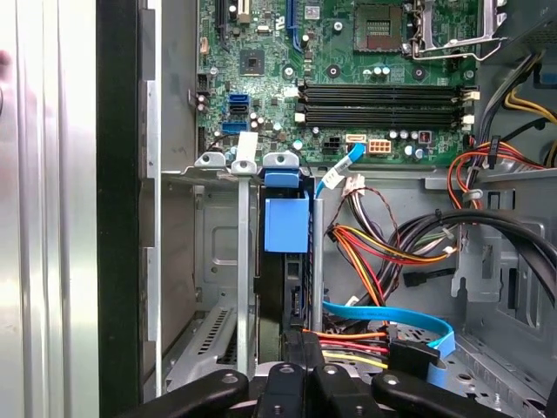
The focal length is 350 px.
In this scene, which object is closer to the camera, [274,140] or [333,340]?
[333,340]

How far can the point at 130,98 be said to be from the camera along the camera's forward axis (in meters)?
0.153

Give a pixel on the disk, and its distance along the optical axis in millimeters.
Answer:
(285, 261), 175 millimeters

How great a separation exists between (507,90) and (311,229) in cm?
23.6

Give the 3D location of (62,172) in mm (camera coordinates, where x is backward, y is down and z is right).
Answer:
(-331, -39, -210)

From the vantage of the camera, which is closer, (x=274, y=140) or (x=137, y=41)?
(x=137, y=41)

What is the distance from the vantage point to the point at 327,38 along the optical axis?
30.6 centimetres

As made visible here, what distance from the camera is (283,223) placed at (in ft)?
0.556

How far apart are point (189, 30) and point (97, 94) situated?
0.555ft

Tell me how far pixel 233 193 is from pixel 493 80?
26.2cm

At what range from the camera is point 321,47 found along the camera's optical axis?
12.05 inches

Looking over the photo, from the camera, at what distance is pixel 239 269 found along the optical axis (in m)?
0.175

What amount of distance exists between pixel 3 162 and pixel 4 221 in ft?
0.189

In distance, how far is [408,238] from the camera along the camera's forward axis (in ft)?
0.901

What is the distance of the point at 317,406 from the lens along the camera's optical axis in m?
0.106

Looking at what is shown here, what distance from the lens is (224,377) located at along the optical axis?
107 millimetres

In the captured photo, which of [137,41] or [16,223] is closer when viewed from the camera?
[137,41]

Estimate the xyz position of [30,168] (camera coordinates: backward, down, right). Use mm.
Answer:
(-331, -44, -242)
